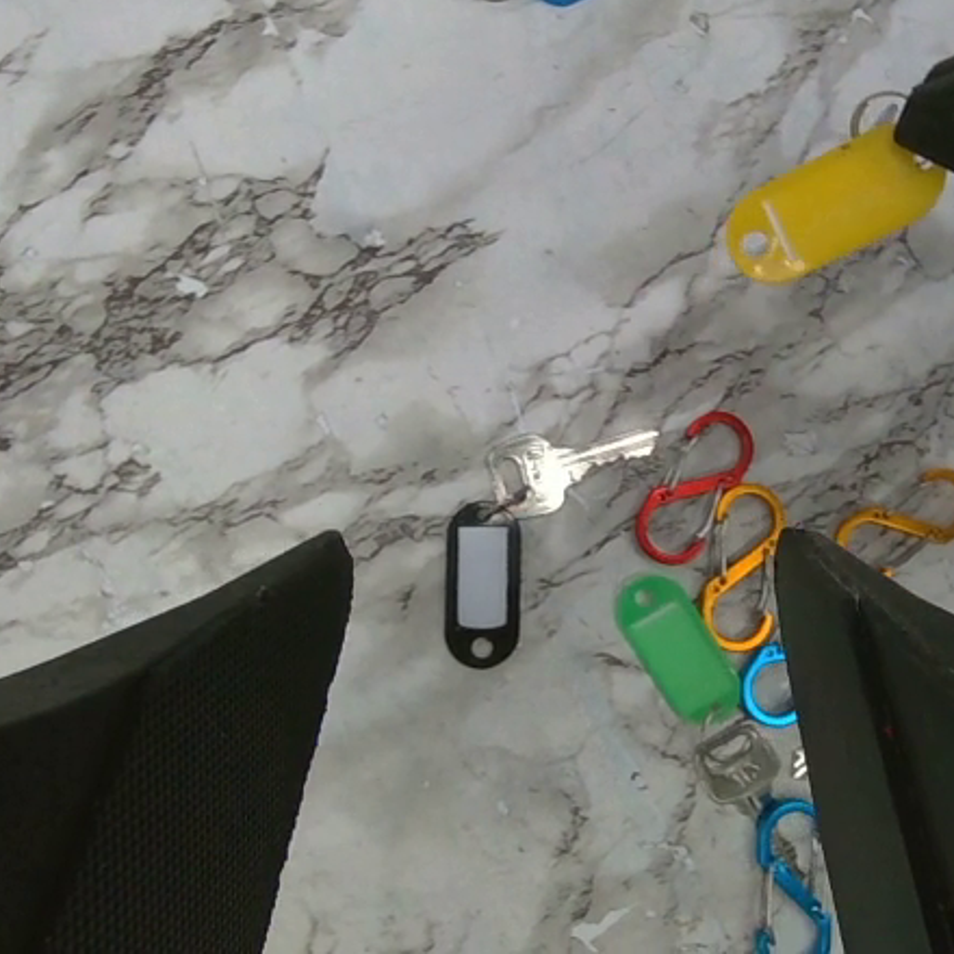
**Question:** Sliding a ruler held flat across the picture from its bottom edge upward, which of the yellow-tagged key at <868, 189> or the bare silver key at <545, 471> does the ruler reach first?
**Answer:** the bare silver key

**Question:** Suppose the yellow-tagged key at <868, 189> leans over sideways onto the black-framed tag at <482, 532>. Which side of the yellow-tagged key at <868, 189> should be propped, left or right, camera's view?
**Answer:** left

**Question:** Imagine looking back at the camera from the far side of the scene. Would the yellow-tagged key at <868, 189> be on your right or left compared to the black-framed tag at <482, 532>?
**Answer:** left

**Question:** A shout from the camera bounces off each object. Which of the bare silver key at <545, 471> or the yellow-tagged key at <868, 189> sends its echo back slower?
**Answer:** the bare silver key

